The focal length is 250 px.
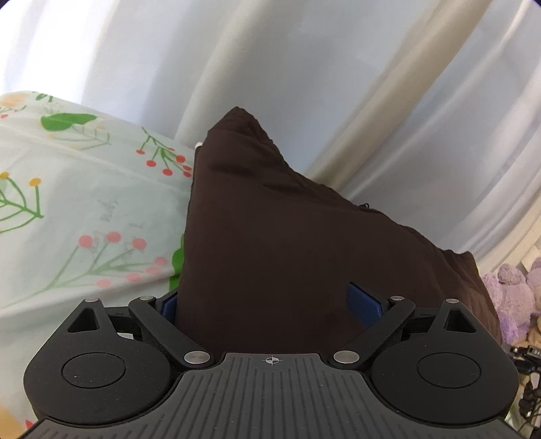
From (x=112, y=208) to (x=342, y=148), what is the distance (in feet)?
1.183

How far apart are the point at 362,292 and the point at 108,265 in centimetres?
16.3

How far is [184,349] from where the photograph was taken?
64 mm

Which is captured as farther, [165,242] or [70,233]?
[165,242]

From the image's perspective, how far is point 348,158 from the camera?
0.419 meters

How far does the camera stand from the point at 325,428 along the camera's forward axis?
37 millimetres

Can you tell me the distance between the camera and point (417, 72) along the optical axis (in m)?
0.288

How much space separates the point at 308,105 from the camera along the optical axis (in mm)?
371

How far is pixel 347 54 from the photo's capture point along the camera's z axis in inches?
12.24

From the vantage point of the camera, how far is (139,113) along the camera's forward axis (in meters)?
0.331

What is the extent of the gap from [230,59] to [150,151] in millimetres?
174

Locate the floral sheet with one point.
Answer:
(85, 203)

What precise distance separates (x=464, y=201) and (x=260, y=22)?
0.603 meters

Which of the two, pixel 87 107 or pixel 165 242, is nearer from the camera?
pixel 165 242

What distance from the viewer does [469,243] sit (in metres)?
0.586

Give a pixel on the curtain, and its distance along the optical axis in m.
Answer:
[304, 68], 0.329 m

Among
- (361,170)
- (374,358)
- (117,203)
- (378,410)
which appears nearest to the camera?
(378,410)

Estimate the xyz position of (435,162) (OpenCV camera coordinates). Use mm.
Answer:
(355, -129, 445)

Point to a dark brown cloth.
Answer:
[287, 236]

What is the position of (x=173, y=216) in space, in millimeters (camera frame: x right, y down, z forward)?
(-87, -6, 219)
